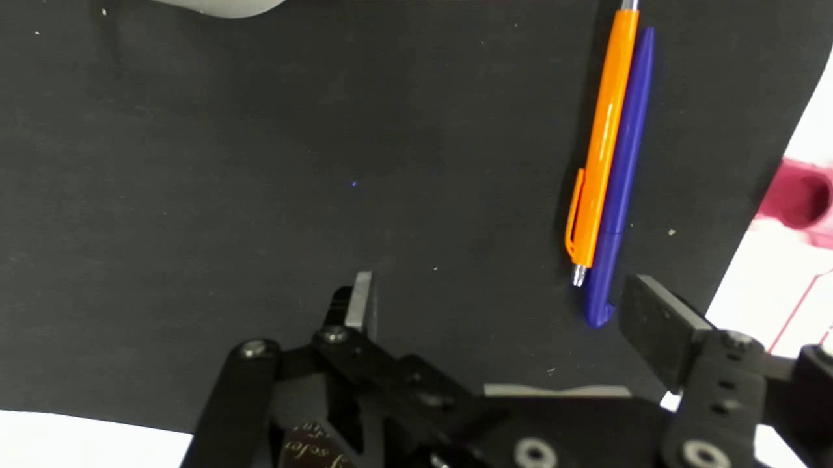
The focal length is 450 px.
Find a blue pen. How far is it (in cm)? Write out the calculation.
Location: (614, 212)
Edges: (595, 326), (644, 30)
Size in the image = sqrt((644 - 595)**2 + (326 - 30)**2) = 300 px
True size ~ 13.9 cm
Depth = focal length * true size / size in the image = 450 * 13.9 / 300 = 20.9 cm
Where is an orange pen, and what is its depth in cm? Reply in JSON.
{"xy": [591, 181], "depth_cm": 20.1}
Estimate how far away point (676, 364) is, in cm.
12.2
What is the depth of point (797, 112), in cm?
19.9
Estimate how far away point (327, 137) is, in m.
0.205
